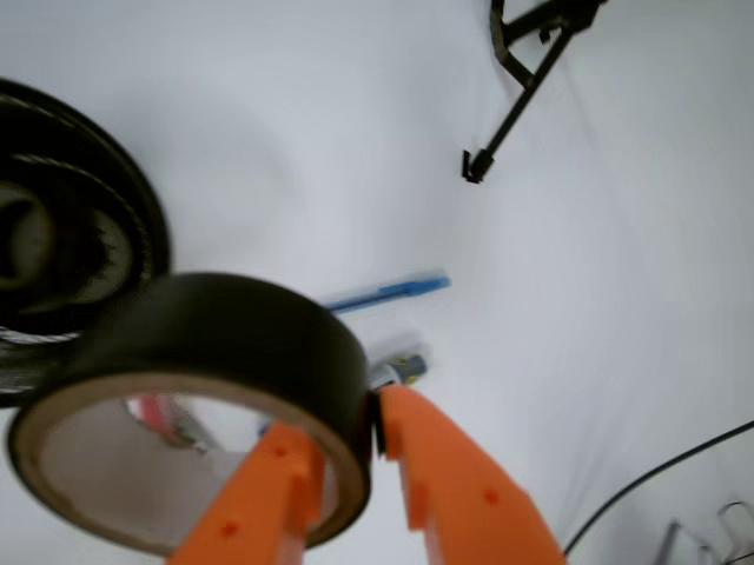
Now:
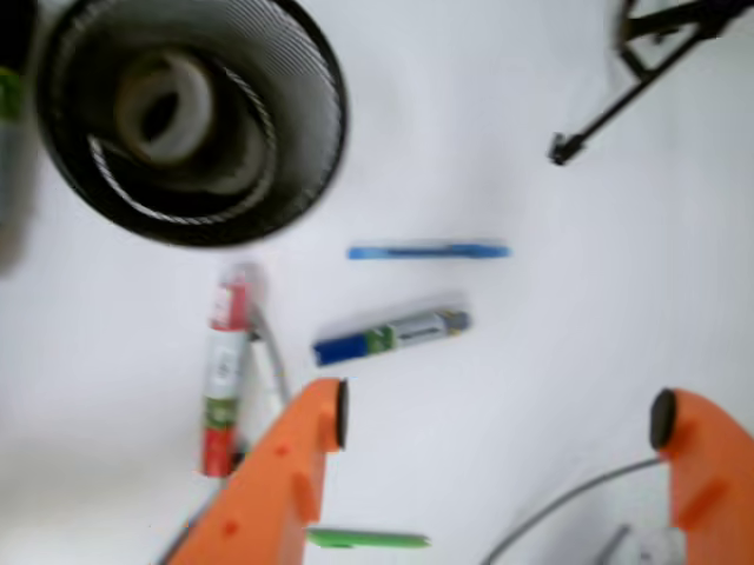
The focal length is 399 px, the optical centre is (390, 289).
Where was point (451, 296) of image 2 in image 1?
[401, 339]
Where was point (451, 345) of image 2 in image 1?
[419, 388]
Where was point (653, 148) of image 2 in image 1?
[570, 141]
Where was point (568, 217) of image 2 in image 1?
[502, 229]
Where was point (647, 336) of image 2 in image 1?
[626, 323]
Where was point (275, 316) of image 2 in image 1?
[201, 415]
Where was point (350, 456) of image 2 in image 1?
hidden
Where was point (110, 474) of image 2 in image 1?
out of view
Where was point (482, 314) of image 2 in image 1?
[440, 349]
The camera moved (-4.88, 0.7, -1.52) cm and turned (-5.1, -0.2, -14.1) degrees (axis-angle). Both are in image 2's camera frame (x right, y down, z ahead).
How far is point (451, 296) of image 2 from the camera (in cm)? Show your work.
Same point in image 1: (401, 339)
Lens distortion: small
With the camera's turn undone = (401, 339) rotated by (5.1, 0.2, 14.1) degrees = (394, 305)
Parallax in x = 394 - 451 = -57 px
Pixels from centre = 394 - 390 = 4 px
Depth = (focal length * move right - pixels from centre * move ahead) / parallax = (399 * (-4.88) - 4 * (-1.52)) / (-57) = (-1947.12 - (-6.08)) / (-57) = -1941.04 / (-57) = 34.1 cm
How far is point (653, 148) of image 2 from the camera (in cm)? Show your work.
Same point in image 1: (570, 141)
Lens distortion: small
With the camera's turn undone = (570, 141) rotated by (5.1, 0.2, 14.1) degrees = (614, 150)
Parallax in x = 614 - 653 = -39 px
Pixels from centre = 614 - 390 = 224 px
Depth = (focal length * move right - pixels from centre * move ahead) / parallax = (399 * (-4.88) - 224 * (-1.52)) / (-39) = (-1947.12 - (-340.48)) / (-39) = -1606.64 / (-39) = 41.2 cm
